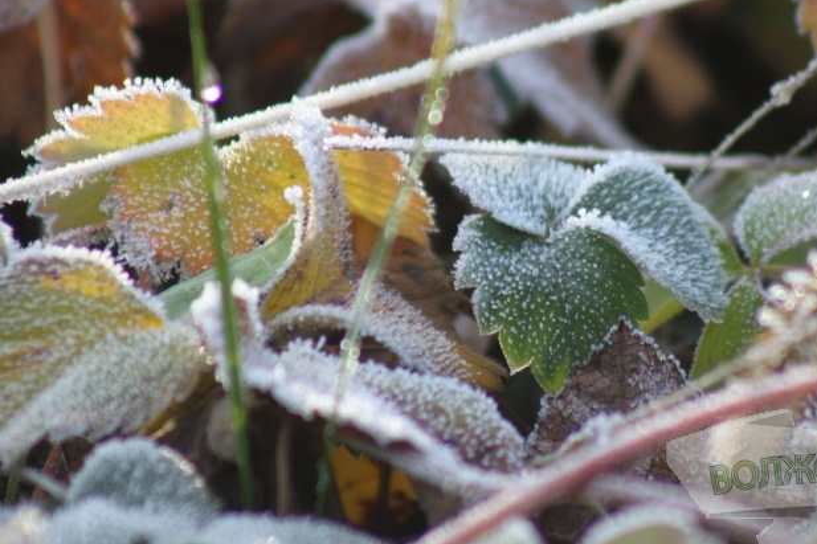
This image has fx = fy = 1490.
Checking: how far is the frost-covered leaf at <395, 416> from my camera right now, in centimeters?

19.8 cm.

please estimate depth for the spot at pixel <139, 474>
In centimeters, please.

19.8 cm.

Give me the direct distance from the green leaf at <547, 293> to the blade of grass at <408, 179>. In centimeters, please.

3.3 cm.

How far off is the blade of grass at <408, 179> from whoever took this picture, in centimeters?

20.8 cm.

What distance is the spot at pixel <141, 93> from the camera at, in centimeters?

23.8 cm.

